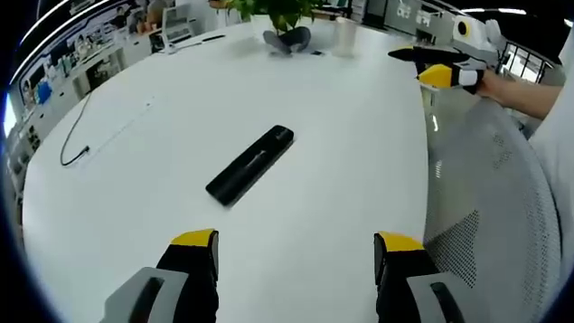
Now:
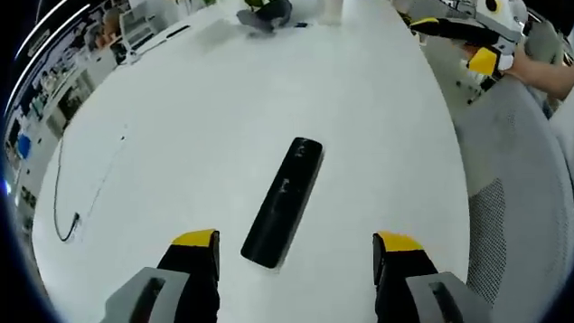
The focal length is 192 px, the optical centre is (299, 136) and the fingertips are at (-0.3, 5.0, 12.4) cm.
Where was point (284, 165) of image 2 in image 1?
[263, 139]
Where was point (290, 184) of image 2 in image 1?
[265, 154]
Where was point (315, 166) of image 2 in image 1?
[284, 147]
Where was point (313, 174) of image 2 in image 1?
[280, 151]
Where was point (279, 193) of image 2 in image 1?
[253, 158]
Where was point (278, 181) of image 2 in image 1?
[256, 150]
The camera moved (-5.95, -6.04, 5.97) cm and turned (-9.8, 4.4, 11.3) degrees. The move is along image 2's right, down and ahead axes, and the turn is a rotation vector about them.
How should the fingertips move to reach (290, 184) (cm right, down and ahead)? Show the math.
In image 1: (265, 154)
Lens distortion: small
Corrected for the turn = (265, 154) rotated by (9.8, -4.4, -11.3) degrees = (251, 129)
Parallax in y = 129 - 184 = -55 px
Pixels from centre = 129 - 136 = -7 px
Depth = (focal length * move down - pixels from centre * move ahead) / parallax = (192 * (-6.04) - (-7) * 5.97) / (-55) = (-1159.68 - (-41.79)) / (-55) = -1117.89 / (-55) = 20.3 cm
Right of the camera = (x - centre x) * depth / focal length = (290 - 299) * 20.3 / 192 = -1.0 cm
Down from the camera = (y - centre y) * depth / focal length = (184 - 136) * 20.3 / 192 = 5.1 cm
From the fingertips = (right, down, depth) - fingertips = (-1.0, 5.1, 20.3) - (-0.3, 5.0, 12.4) = (-0.7, 0.1, 7.9) cm
Between the fingers? no
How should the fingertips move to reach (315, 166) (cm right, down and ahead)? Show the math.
In image 1: (284, 147)
Lens distortion: small
Corrected for the turn = (284, 147) rotated by (9.8, -4.4, -11.3) degrees = (268, 118)
Parallax in y = 118 - 166 = -48 px
Pixels from centre = 118 - 136 = -18 px
Depth = (focal length * move down - pixels from centre * move ahead) / parallax = (192 * (-6.04) - (-18) * 5.97) / (-48) = (-1159.68 - (-107.46)) / (-48) = -1052.22 / (-48) = 21.9 cm
Right of the camera = (x - centre x) * depth / focal length = (315 - 299) * 21.9 / 192 = 1.8 cm
Down from the camera = (y - centre y) * depth / focal length = (166 - 136) * 21.9 / 192 = 3.4 cm
From the fingertips = (right, down, depth) - fingertips = (1.8, 3.4, 21.9) - (-0.3, 5.0, 12.4) = (2.1, -1.6, 9.5) cm
Between the fingers? no
